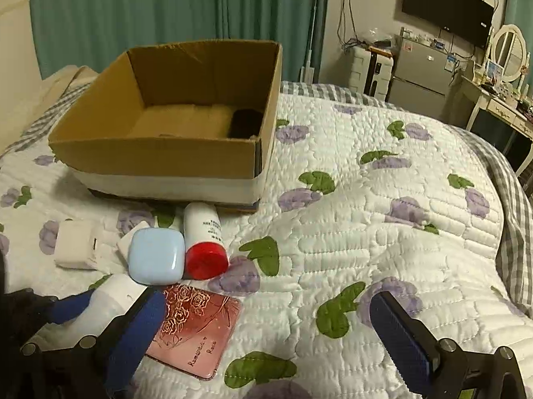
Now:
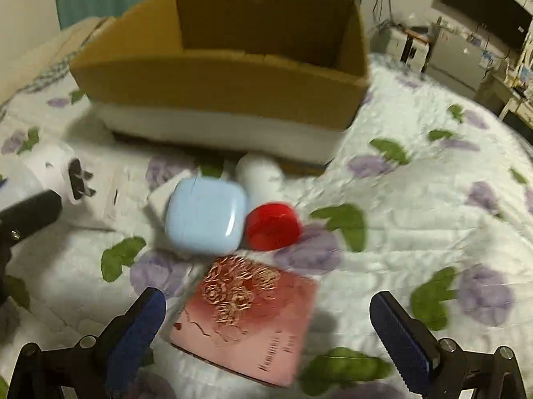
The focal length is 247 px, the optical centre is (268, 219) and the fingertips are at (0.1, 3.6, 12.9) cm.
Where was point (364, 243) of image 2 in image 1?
[278, 268]
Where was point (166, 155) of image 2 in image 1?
[132, 206]
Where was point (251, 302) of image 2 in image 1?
[187, 317]
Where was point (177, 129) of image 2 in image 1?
[135, 188]
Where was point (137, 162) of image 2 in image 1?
[110, 214]
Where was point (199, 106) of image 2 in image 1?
[145, 172]
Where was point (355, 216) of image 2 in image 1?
[271, 247]
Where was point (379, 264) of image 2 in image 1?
[294, 284]
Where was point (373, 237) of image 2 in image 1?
[286, 262]
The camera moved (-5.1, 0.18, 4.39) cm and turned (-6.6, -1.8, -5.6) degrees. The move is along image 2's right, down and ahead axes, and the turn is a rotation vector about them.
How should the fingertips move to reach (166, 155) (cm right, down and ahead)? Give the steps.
Same point in image 1: (132, 206)
Lens distortion: too large to triangulate
Depth by eye ≈ 20.2 cm
Right of the camera ≈ -9.1 cm
Down from the camera ≈ -5.7 cm
From the fingertips = (right, down, depth) - fingertips = (-9.1, -5.7, 20.2) - (0.1, 3.6, 12.9) = (-9.2, -9.3, 7.3) cm
Between the fingers? no
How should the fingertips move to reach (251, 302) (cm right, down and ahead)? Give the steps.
Same point in image 1: (187, 317)
Lens distortion: too large to triangulate
Depth by eye ≈ 13.0 cm
Right of the camera = (x - centre x) · depth / focal length = (251 - 268) · 13.0 / 247 = -0.9 cm
Down from the camera = (y - centre y) · depth / focal length = (302 - 219) · 13.0 / 247 = 4.4 cm
From the fingertips = (right, down, depth) - fingertips = (-0.9, 4.4, 13.0) - (0.1, 3.6, 12.9) = (-1.0, 0.8, 0.1) cm
Between the fingers? yes
